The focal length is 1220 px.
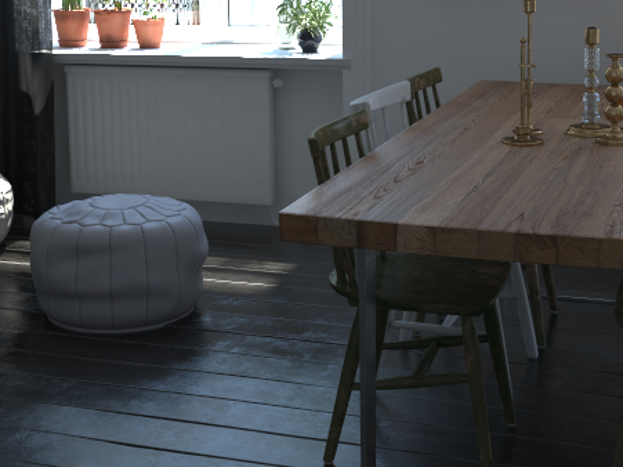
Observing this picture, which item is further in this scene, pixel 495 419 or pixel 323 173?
pixel 495 419

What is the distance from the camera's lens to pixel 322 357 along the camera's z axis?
3.84 metres

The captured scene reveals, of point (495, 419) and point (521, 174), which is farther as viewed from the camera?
point (495, 419)

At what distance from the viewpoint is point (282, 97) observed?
5.27 m

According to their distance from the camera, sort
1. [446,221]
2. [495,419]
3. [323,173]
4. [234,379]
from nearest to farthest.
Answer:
[446,221]
[323,173]
[495,419]
[234,379]

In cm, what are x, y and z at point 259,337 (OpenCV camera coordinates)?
(-17, 33, 402)

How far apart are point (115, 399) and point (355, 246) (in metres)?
1.23

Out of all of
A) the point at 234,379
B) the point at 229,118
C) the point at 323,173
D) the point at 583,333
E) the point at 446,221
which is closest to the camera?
the point at 446,221

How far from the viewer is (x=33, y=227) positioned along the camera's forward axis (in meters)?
4.17

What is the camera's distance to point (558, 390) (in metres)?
3.57

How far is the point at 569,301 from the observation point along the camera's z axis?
4.34 meters

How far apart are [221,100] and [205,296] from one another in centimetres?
114

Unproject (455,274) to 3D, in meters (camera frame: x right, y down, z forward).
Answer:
(0.36, 0.10, 3.13)

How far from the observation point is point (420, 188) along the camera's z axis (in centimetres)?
285

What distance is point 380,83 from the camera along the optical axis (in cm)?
499

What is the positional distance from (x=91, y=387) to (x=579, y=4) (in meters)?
2.37

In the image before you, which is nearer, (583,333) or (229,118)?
(583,333)

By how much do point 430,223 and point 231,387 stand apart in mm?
1262

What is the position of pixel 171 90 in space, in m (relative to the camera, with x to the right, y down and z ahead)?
(-0.62, -0.63, 5.33)

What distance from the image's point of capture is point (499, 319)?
3380 millimetres

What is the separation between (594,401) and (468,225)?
1.17 m

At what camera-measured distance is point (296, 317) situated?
421 centimetres

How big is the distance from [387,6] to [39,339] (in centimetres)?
195
